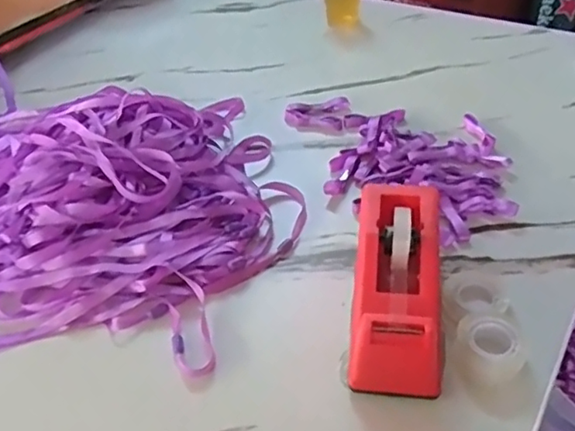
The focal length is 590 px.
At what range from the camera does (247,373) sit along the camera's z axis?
0.422 m

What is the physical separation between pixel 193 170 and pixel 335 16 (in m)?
0.401

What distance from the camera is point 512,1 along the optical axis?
5.896 feet

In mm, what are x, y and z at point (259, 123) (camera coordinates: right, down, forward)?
(-32, -107, 684)

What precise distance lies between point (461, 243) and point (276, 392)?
0.207 metres

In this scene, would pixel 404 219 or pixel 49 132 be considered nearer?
pixel 404 219

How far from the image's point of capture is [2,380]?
470 mm

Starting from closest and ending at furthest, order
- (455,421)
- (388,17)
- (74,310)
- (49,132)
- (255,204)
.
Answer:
1. (455,421)
2. (74,310)
3. (255,204)
4. (49,132)
5. (388,17)

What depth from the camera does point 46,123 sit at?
2.070 ft

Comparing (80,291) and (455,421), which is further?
(80,291)

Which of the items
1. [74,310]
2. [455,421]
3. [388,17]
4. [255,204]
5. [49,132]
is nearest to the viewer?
[455,421]

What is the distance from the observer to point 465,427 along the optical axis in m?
0.381

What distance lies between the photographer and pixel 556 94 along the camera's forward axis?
66.8 centimetres

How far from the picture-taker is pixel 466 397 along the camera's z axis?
0.396 meters

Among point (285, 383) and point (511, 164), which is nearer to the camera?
point (285, 383)

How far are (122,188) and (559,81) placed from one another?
1.674 feet

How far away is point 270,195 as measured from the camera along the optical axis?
57.2cm

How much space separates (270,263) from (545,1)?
1.615 metres

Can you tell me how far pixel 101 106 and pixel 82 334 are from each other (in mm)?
269

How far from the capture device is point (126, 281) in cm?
47.4

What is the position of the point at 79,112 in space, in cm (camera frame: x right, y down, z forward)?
(-22.2, -11.0, 62.9)

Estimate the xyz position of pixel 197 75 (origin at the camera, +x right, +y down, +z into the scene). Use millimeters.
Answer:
(-119, -184, 774)

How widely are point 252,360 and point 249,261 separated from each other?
0.093 m
